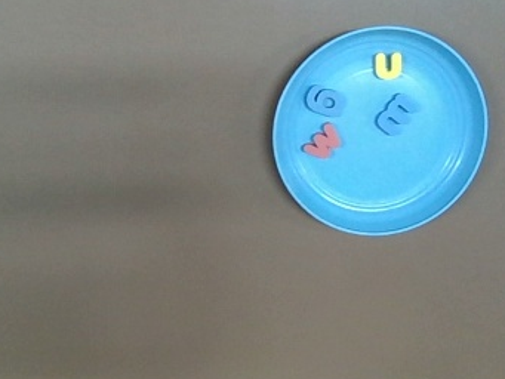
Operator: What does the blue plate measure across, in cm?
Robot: 19.6 cm
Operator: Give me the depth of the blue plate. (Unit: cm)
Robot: 53.3 cm
